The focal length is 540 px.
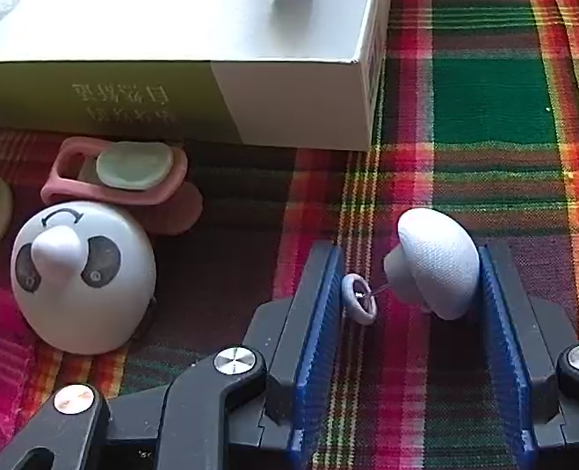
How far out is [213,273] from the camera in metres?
0.144

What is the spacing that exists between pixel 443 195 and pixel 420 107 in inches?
1.24

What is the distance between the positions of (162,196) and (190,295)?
0.090 feet

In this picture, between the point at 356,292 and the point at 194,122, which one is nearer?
the point at 356,292

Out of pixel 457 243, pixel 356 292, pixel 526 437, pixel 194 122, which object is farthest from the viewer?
pixel 194 122

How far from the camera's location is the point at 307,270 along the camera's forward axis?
0.113 metres

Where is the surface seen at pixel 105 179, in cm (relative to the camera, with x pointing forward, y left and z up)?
(13.7, 4.9, 1.3)

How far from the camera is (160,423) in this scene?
7.8 centimetres

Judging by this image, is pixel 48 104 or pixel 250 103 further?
pixel 48 104

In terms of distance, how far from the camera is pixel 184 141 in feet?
0.546

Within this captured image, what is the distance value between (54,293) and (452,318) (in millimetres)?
96

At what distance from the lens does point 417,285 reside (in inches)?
4.31

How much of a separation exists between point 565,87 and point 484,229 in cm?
5.8

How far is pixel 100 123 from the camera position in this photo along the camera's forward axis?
165 millimetres

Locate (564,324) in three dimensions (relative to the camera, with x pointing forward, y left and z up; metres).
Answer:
(0.087, -0.048, -0.018)

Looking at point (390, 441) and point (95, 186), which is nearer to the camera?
point (390, 441)

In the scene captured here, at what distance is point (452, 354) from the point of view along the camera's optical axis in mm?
120

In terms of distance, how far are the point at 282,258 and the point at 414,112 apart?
0.194 feet

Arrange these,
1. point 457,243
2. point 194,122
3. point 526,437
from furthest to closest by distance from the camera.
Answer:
point 194,122 → point 457,243 → point 526,437

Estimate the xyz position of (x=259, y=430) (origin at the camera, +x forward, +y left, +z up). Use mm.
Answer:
(79, 6, -30)

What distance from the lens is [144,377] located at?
0.134 metres

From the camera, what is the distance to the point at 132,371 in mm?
135

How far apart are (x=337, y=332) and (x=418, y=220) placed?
3.1cm
